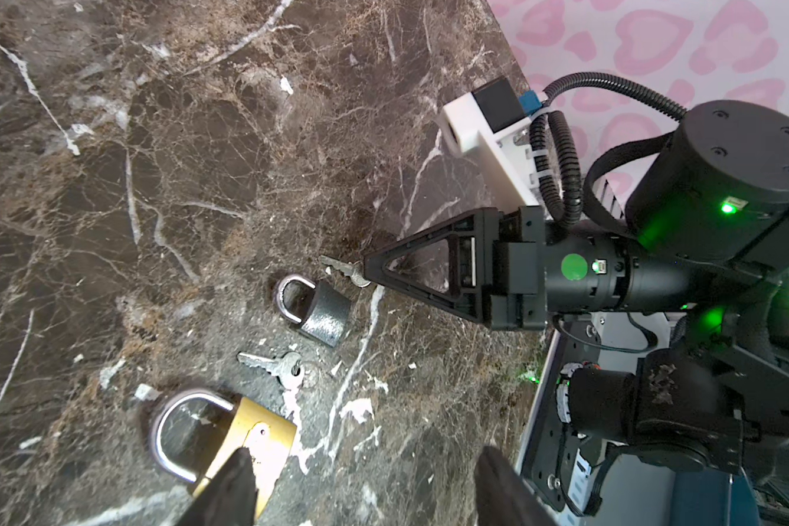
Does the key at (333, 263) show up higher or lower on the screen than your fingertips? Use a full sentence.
In the picture, the key at (333, 263) appears higher than the fingertips.
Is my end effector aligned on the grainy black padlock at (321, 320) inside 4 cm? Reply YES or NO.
NO
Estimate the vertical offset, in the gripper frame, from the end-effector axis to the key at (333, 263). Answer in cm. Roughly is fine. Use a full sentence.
The up/down offset of the key at (333, 263) from the tool axis, in gripper coordinates, is 5 cm down.
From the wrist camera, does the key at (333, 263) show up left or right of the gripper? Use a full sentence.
Relative to the end effector, the key at (333, 263) falls on the left.
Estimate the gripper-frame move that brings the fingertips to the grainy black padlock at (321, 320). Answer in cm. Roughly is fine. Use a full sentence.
The hand-frame displacement from the fingertips to the grainy black padlock at (321, 320) is 2 cm to the left, 6 cm down and 14 cm forward.
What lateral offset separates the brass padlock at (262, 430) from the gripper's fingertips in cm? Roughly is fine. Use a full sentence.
Seen from the wrist camera, the brass padlock at (262, 430) is offset from the fingertips by 5 cm to the left.
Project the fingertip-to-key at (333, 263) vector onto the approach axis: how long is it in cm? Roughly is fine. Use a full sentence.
To be level with the key at (333, 263), the gripper must still advance 18 cm.
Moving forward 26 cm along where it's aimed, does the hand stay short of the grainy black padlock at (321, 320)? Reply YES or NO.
NO
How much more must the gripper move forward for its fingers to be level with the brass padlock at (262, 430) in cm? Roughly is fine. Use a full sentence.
Depth-wise, along the approach, the brass padlock at (262, 430) lies in front of the fingers by 9 cm.
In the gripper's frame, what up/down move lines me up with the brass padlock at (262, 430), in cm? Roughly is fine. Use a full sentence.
The up/down offset of the brass padlock at (262, 430) from the tool axis, in the tool frame, is 9 cm down.
